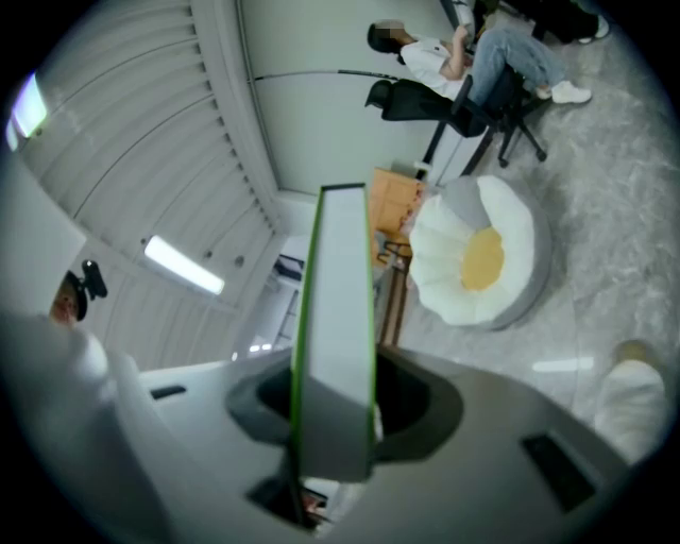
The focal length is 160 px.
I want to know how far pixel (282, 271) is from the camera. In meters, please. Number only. 7.12
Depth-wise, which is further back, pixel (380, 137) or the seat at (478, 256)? pixel (380, 137)
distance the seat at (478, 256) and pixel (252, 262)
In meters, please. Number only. 3.20
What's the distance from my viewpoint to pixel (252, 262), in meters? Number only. 2.78
